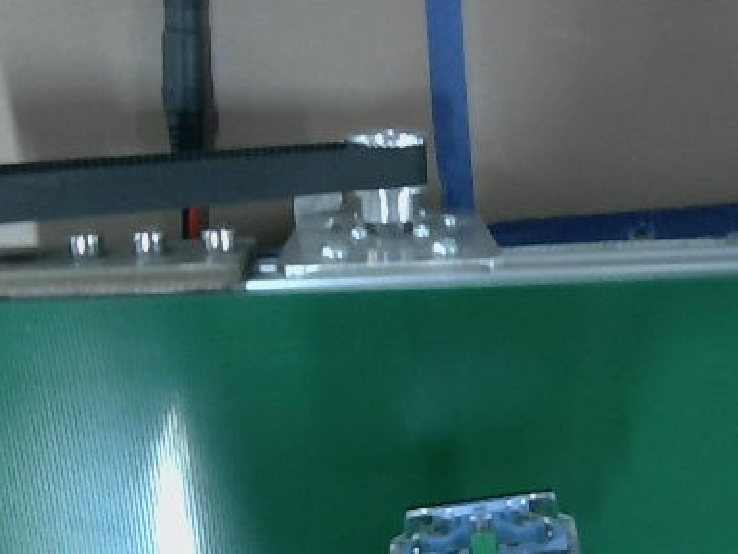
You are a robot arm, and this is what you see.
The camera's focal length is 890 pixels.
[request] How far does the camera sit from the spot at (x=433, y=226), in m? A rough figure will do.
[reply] 0.22 meters.
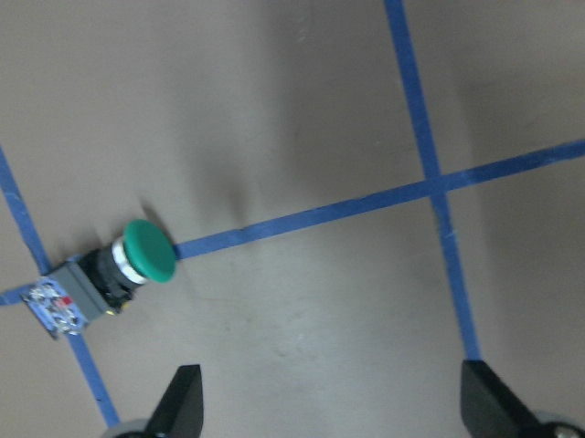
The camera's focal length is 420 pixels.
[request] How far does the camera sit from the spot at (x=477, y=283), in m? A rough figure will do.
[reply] 0.27 meters.
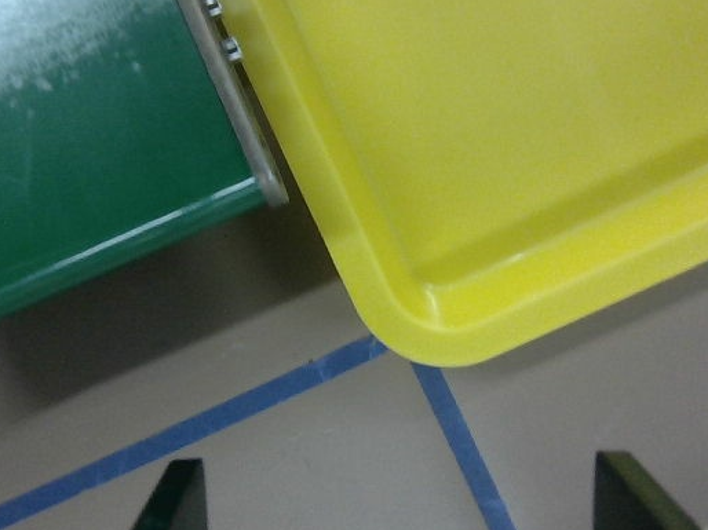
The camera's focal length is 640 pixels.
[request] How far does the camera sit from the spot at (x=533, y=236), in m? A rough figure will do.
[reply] 0.25 meters.
